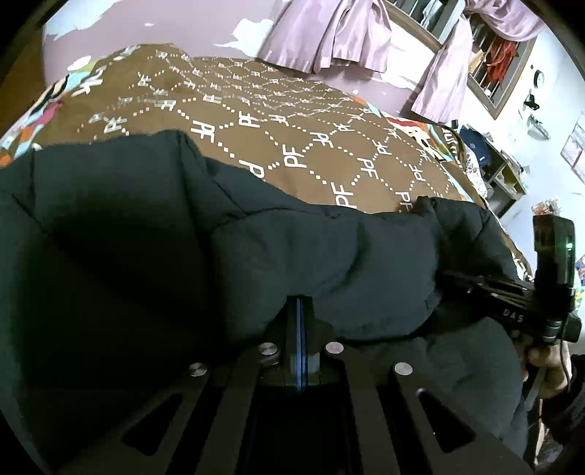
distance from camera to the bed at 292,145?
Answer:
24.9 centimetres from the camera.
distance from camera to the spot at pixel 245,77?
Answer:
47.9 centimetres from the camera.
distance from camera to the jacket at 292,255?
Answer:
10.5 centimetres from the camera.
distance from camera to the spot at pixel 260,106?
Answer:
31.6 centimetres from the camera.
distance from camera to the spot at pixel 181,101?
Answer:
20.8 centimetres from the camera.
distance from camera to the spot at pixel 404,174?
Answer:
29.3 centimetres from the camera.
